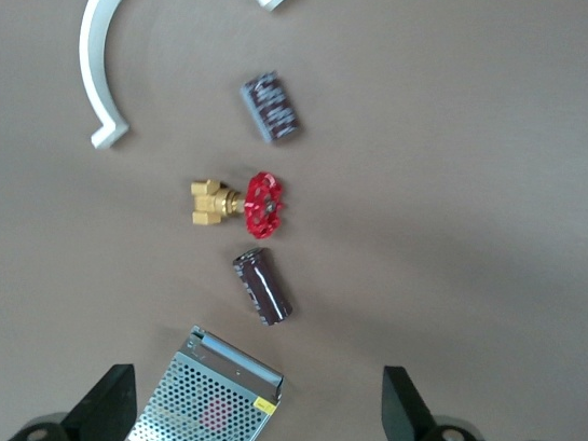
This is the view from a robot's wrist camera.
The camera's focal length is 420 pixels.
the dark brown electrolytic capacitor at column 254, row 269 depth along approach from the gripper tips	18.8cm
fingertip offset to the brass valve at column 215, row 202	4.6cm to the left, then 7.0cm up, then 17.9cm forward
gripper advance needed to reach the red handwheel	16.2cm
